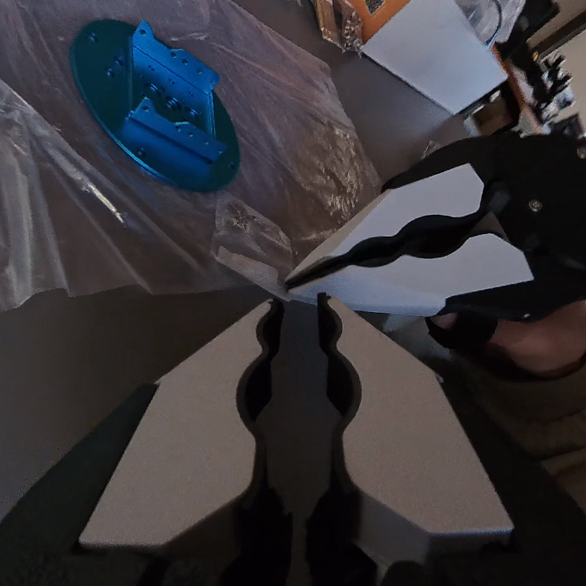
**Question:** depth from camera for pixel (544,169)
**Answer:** 19.8 centimetres

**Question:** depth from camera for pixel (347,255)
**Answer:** 18.1 centimetres

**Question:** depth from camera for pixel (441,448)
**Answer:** 7.6 centimetres

